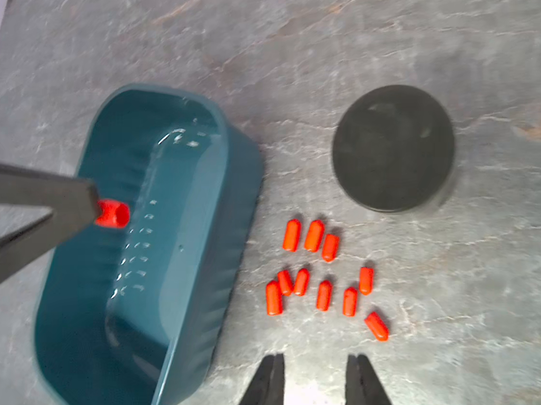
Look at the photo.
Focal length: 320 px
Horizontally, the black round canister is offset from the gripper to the right.
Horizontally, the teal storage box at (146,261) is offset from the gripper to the left.
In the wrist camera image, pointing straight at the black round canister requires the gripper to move up.
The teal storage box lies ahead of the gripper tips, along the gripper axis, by 20 centimetres.
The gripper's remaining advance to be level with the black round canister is 11 centimetres.
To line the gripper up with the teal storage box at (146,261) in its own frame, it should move 17 centimetres to the left and 11 centimetres down.
